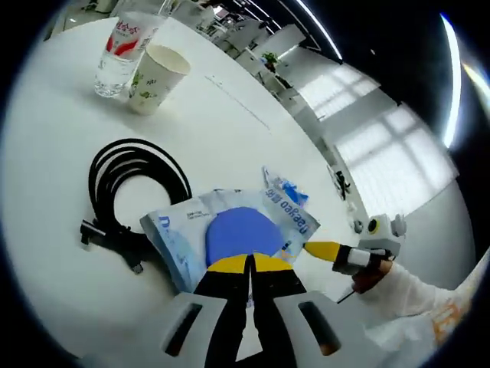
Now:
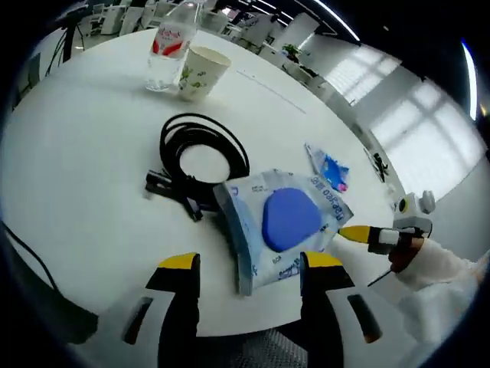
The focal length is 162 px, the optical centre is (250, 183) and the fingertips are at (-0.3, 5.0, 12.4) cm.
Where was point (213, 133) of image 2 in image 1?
[154, 161]
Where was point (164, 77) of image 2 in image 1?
[116, 80]
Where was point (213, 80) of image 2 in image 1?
[164, 91]
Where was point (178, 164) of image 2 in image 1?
[113, 207]
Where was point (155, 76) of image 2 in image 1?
[105, 78]
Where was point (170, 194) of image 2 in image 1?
[107, 244]
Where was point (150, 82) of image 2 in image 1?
[100, 85]
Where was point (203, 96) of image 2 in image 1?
[153, 108]
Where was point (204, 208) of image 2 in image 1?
[143, 259]
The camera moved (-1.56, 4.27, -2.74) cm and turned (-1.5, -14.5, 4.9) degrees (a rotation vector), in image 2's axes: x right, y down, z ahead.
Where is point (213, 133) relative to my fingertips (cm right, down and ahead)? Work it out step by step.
In image 1: (154, 161)
Lens distortion: large, but it has little effect on this depth
Corrected for the turn = (154, 161) rotated by (1.5, 14.5, -4.9) degrees = (201, 165)
Disparity in y = 165 - 133 = 32 px
Pixels from centre = 165 - 183 = -18 px
Depth = (focal length * move down - pixels from centre * move ahead) / disparity = (162 * 4.27 - (-18) * (-2.74)) / 32 = (691.74 - 49.32) / 32 = 642.42 / 32 = 20.1 cm
Right of the camera ~ -4.7 cm
Down from the camera ~ -6.4 cm
Offset = (right, down, depth) - fingertips = (-4.7, -6.4, 20.1) - (-0.3, 5.0, 12.4) = (-4.4, -11.4, 7.7) cm
Between the fingers? no
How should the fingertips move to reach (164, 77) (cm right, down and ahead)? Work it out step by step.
In image 1: (116, 80)
Lens distortion: too large to triangulate
Depth by eye ~ 17.9 cm
Right of the camera ~ -12.7 cm
Down from the camera ~ -15.8 cm
Offset = (right, down, depth) - fingertips = (-12.7, -15.8, 17.9) - (-0.3, 5.0, 12.4) = (-12.4, -20.8, 5.5) cm
Between the fingers? no
